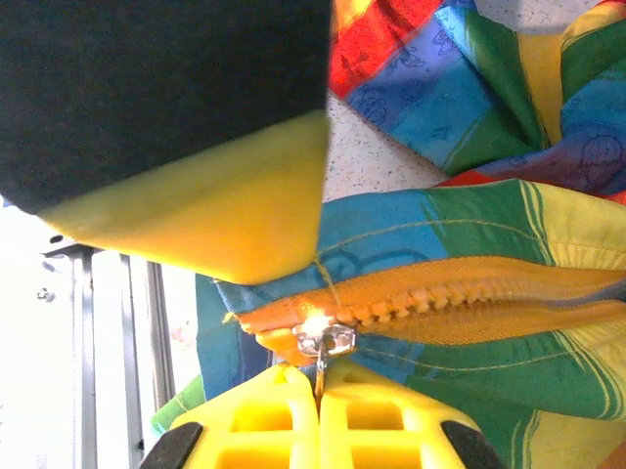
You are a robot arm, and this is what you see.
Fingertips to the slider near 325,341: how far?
0.9 in
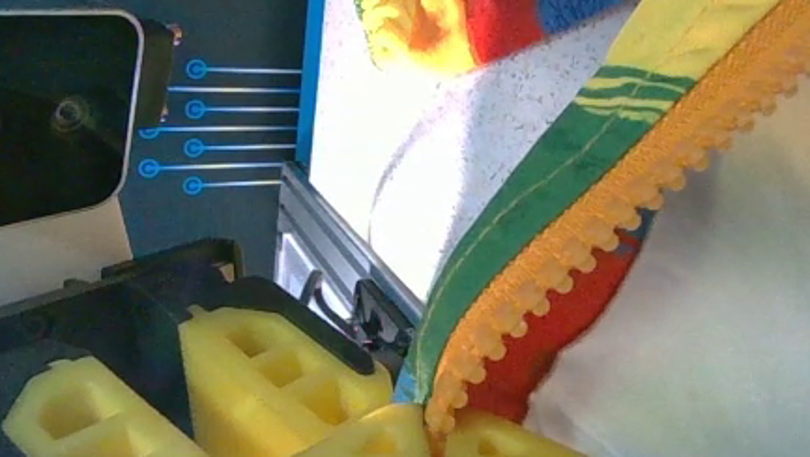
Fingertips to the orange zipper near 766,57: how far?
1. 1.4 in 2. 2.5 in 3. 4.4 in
2. 2.5 in
